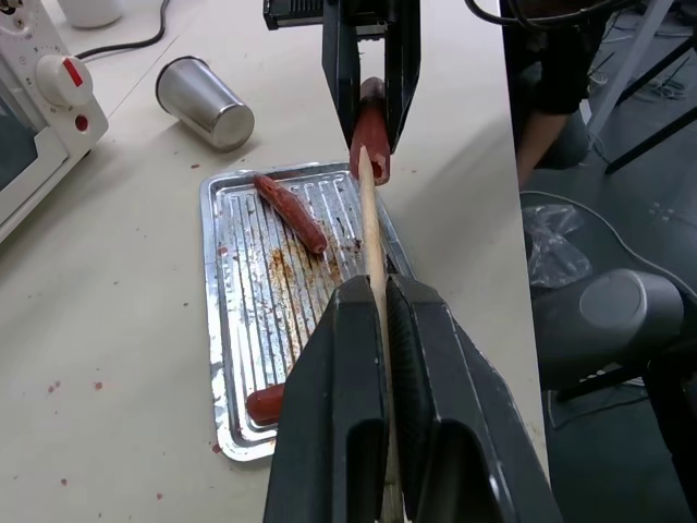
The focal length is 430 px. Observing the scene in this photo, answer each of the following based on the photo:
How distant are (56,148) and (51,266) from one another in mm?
93

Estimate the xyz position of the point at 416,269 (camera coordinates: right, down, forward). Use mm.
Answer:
(53, 3, 301)

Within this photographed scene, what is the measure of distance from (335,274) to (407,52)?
155mm

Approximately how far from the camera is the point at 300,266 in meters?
0.301

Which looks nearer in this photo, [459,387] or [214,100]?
[459,387]

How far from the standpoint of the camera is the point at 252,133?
409 mm

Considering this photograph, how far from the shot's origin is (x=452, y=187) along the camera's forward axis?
1.167ft

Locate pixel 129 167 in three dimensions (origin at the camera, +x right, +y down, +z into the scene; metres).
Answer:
(-0.192, -0.089, 0.387)

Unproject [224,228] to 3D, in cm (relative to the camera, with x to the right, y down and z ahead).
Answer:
(-8.8, -2.8, 32.4)

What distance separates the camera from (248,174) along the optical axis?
355 mm

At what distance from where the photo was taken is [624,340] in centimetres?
39.4

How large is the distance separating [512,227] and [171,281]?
25.5 cm

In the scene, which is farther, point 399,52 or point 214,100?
point 214,100

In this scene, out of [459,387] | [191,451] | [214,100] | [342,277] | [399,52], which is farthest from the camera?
[214,100]

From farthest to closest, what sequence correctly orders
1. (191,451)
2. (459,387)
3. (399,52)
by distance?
1. (191,451)
2. (399,52)
3. (459,387)

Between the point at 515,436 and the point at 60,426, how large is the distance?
270 millimetres

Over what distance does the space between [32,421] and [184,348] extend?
0.301ft

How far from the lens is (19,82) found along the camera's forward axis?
0.300 meters

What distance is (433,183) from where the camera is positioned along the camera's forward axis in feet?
1.184

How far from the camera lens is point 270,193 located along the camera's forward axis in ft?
1.063

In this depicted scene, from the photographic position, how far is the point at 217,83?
0.379m

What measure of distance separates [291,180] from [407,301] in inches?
11.55
